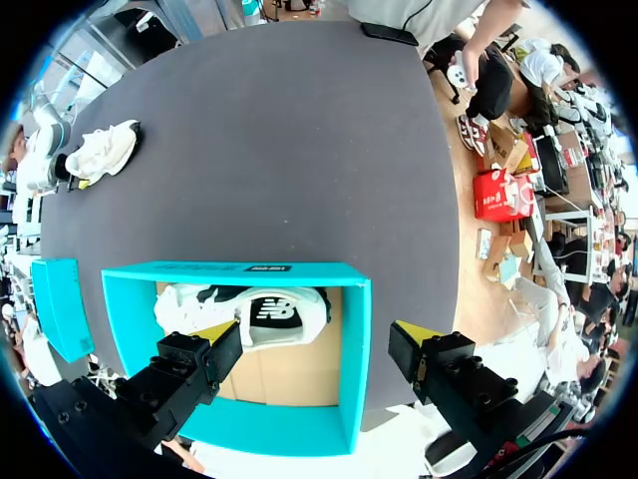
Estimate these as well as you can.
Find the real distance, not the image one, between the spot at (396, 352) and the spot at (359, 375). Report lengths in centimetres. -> Approximately 14.2 centimetres
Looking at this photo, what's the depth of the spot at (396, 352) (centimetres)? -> Approximately 9.8 centimetres
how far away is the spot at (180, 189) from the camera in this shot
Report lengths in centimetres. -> Approximately 32.5 centimetres
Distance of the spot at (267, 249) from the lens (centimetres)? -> Approximately 33.2 centimetres
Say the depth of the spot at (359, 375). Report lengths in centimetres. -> Approximately 20.5 centimetres
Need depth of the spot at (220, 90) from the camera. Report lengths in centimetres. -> Approximately 32.3 centimetres
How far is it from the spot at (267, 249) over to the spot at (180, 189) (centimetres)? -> Approximately 20.7 centimetres
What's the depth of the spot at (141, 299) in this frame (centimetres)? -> Approximately 27.1 centimetres
